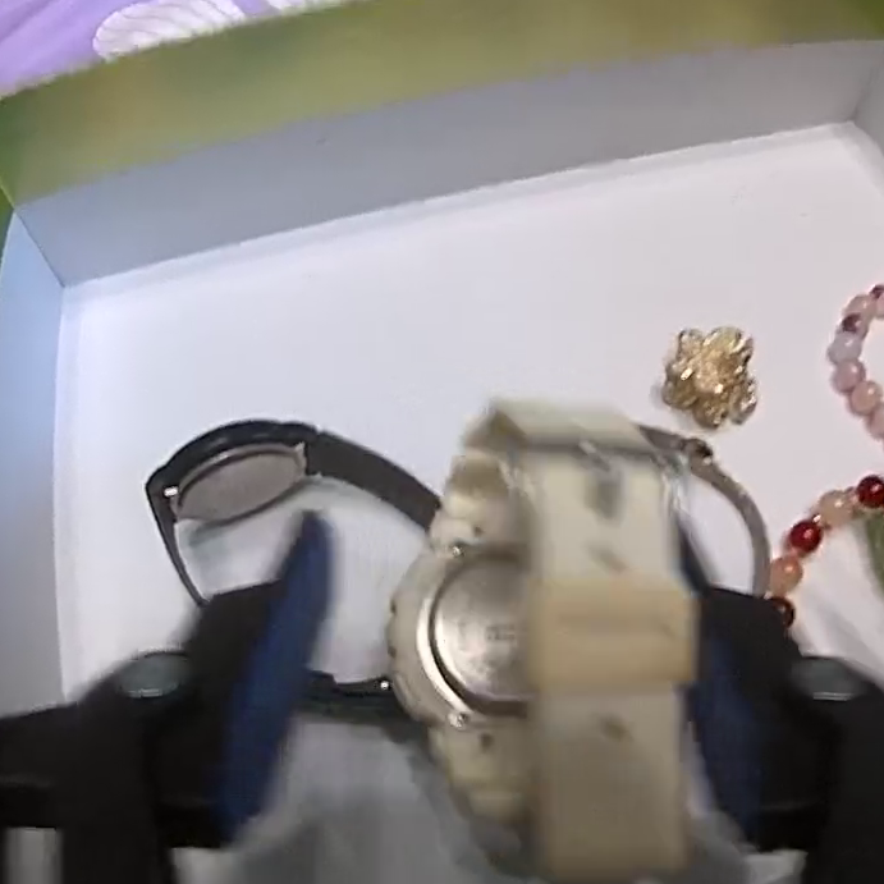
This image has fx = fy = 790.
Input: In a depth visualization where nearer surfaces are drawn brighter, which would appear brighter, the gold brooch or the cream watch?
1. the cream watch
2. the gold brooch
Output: 1. the cream watch
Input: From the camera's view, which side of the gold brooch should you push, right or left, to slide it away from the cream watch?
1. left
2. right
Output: 1. left
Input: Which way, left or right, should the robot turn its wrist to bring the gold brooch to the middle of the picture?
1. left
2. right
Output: 2. right
